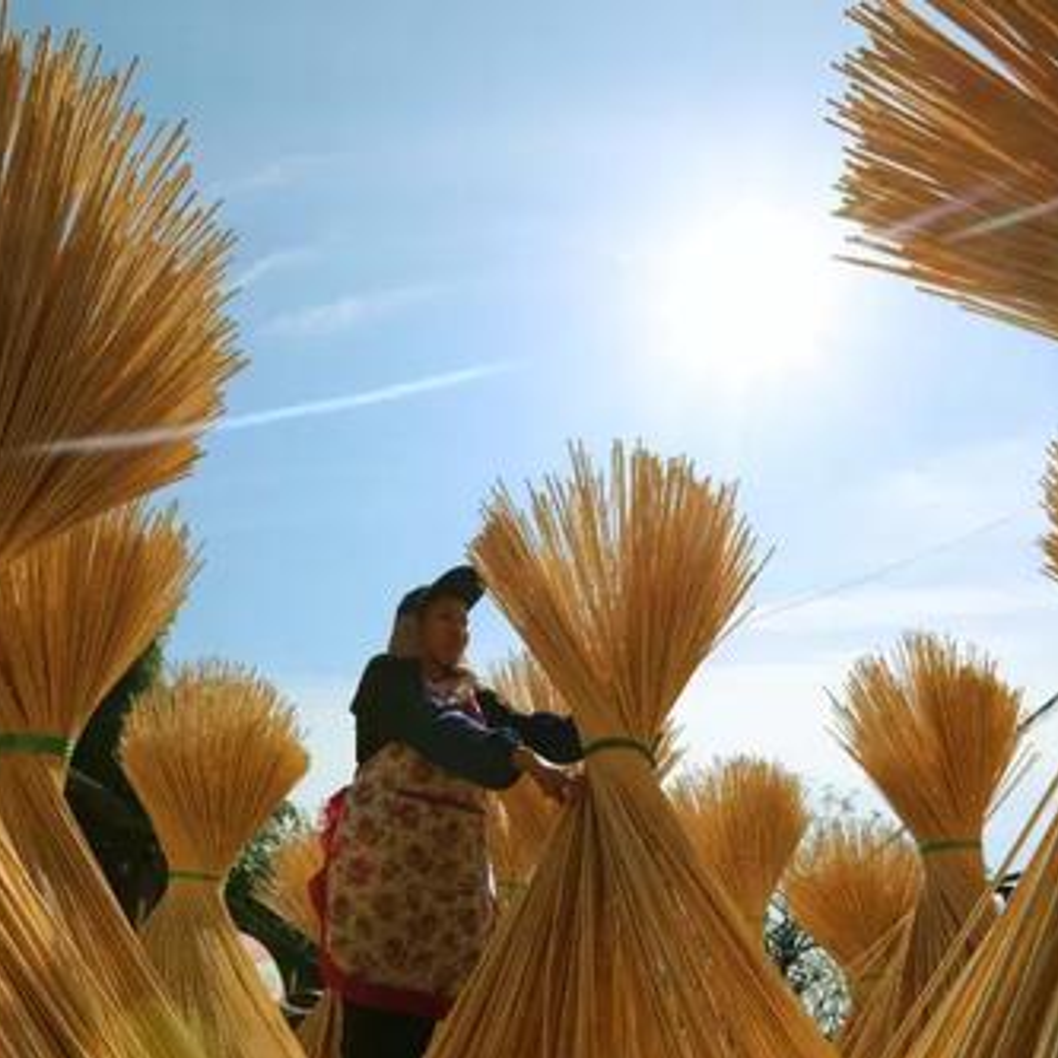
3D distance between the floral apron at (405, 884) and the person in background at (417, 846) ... 0.09 metres
